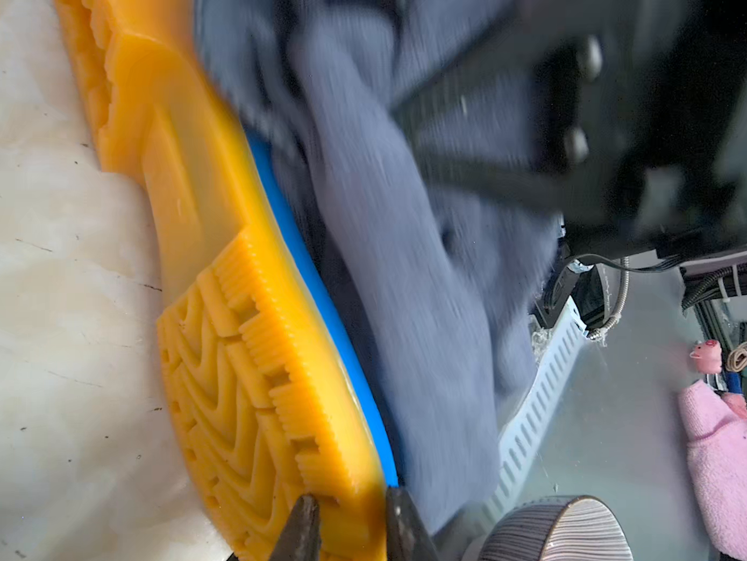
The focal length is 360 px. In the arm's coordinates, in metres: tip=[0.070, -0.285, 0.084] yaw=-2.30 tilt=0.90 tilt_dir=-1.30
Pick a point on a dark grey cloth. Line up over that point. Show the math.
Dark grey cloth: pixel (433, 261)
Where the gripper would land: (345, 514)
Gap right in the image ≈ 0.010 m
Gap up in the image ≈ 0.060 m
Image right, in the arm's axes = (cos(yaw), sin(yaw)) = (cos(-2.30), sin(-2.30)) = (-0.666, -0.746)
Image up, in the arm's axes = (-sin(yaw), cos(yaw)) = (0.746, -0.666)
Move = gap right * image right + gap up * image up = 0.010 * (-0.666, -0.746) + 0.060 * (0.746, -0.666) = (0.038, -0.047) m
Target = tip + move = (0.070, -0.285) + (0.038, -0.047) = (0.108, -0.332) m
Length of the move = sqrt(0.038^2 + (-0.047)^2) = 0.060 m
Lined up before moving (within 0.02 m)? 0.060 >= 0.02, so no
